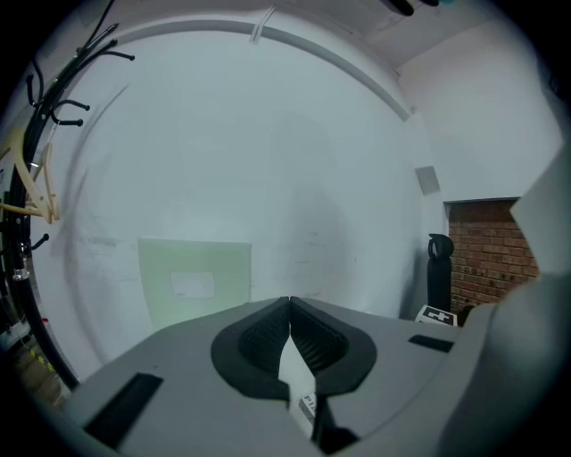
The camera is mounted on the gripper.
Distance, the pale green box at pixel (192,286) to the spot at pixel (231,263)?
approximately 9.7 centimeters

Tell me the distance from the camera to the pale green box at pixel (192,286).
approximately 23.2 centimeters

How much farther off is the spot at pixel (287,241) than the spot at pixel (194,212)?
approximately 8.8 centimeters

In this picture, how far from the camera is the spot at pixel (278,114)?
approximately 37.0 centimeters

